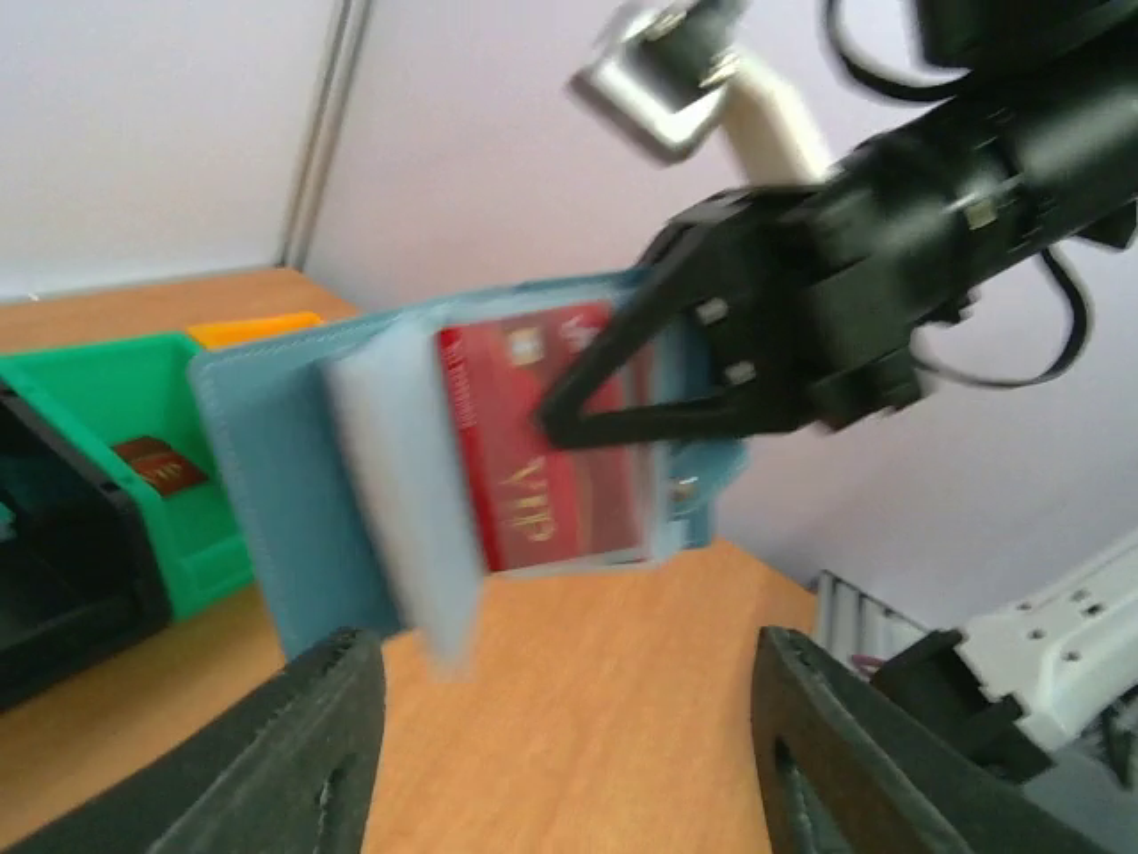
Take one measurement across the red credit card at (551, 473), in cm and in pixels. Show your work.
True size ≈ 8.3 cm
Endpoints: (522, 315), (568, 560)
Apparent size = √((568 − 522)² + (560 − 315)²) = 249 px
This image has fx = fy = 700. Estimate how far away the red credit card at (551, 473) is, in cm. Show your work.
Depth = focal length × true size ÷ apparent size = 700 × 8.3 ÷ 249 = 23.3 cm
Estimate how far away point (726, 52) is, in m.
0.185
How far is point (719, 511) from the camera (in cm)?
75.6
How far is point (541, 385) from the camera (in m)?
0.219
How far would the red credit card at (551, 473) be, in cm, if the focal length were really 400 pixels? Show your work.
Depth = focal length × true size ÷ apparent size = 400 × 8.3 ÷ 249 = 13.3 cm
